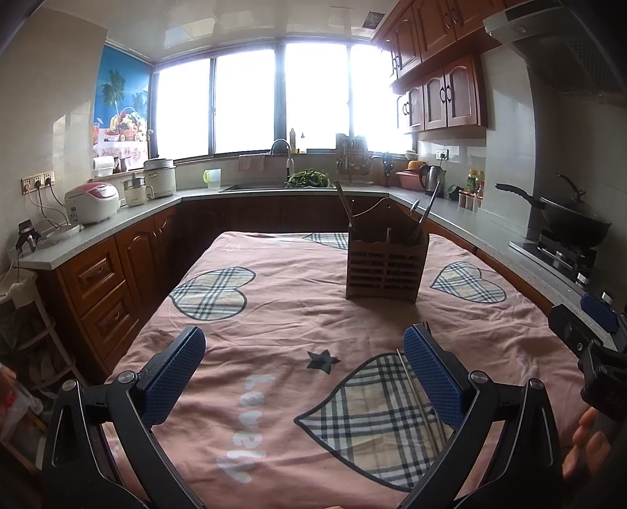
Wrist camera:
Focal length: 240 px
<question>Estimate how far from the lens the point at (162, 223) is.
A) 131 centimeters B) 622 centimeters C) 286 centimeters D) 60 centimeters</question>
<answer>A) 131 centimeters</answer>
<question>Would you say the point at (398, 397) or the point at (232, 168) is farther from the camera?
A) the point at (398, 397) B) the point at (232, 168)</question>
<answer>B) the point at (232, 168)</answer>
<question>What's the depth to the point at (366, 96)?
A) 389 centimeters B) 190 centimeters C) 93 centimeters</question>
<answer>B) 190 centimeters</answer>
<question>What's the distance from my viewpoint to the point at (299, 117)?
A) 315 centimeters B) 200 centimeters</question>
<answer>B) 200 centimeters</answer>
<question>Between the point at (179, 439) and the point at (366, 96), what's the distance?
A) 256 centimeters B) 93 centimeters C) 154 centimeters D) 427 centimeters</question>
<answer>A) 256 centimeters</answer>
<question>How far is the point at (162, 223) located from the point at (232, 168)?
A) 46 centimeters B) 90 centimeters</question>
<answer>B) 90 centimeters</answer>
<question>how far behind the point at (179, 439), depth-wise, is the point at (225, 97)?
A) 173 centimeters B) 594 centimeters C) 320 centimeters</question>
<answer>A) 173 centimeters</answer>
<question>If I drew a straight line from the point at (225, 97) to the point at (299, 117), how long would it be?
A) 78 centimeters B) 36 centimeters C) 167 centimeters D) 360 centimeters</question>
<answer>A) 78 centimeters</answer>
